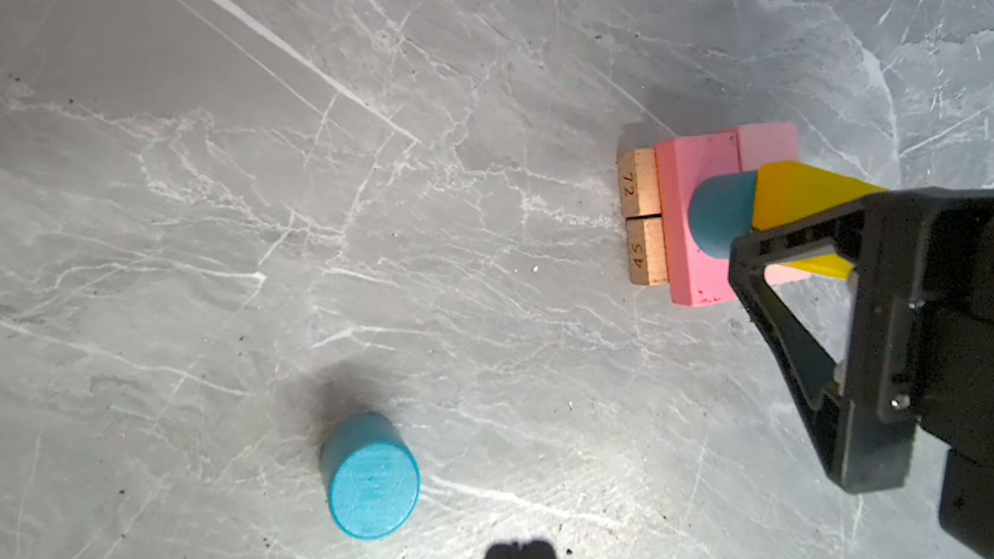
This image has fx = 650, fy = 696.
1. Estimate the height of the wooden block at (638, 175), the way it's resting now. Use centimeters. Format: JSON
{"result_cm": 1.6}
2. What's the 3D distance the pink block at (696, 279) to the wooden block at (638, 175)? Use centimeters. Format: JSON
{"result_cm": 4.3}
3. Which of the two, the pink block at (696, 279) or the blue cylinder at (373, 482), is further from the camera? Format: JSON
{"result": "pink block"}
